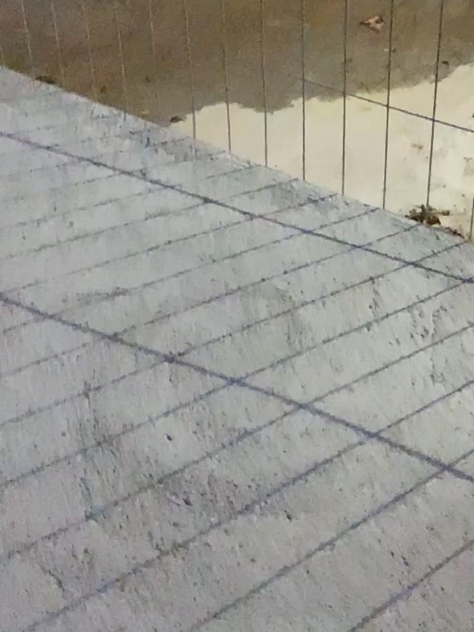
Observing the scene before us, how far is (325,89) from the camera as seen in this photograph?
325cm

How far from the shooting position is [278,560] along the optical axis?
5.55 ft

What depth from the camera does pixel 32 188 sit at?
2518mm

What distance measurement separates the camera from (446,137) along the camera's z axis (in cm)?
298

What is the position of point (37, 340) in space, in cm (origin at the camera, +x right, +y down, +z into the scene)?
(-37, 4, 211)

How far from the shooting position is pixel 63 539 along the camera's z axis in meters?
1.76

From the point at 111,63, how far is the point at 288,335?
1.68 meters

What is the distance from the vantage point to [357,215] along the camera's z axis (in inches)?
91.6

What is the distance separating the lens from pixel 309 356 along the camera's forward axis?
2.02 metres

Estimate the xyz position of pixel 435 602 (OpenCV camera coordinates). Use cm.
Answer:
(28, 40, 161)

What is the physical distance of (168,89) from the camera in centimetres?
331

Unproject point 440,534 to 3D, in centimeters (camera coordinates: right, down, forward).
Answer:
(31, 33, 170)

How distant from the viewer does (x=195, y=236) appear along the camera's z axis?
7.65 feet
